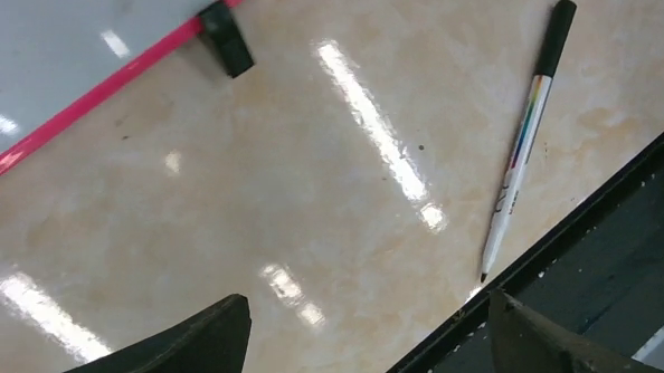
How far away along the pointing direction is the pen from the gripper fingertips?
1: 0.8 inches 2: 1.6 inches 3: 7.3 inches 4: 3.4 inches
Answer: 3
Lateral offset direction of the pen relative to the TCP: left or right?
1: right 2: left
Answer: 1
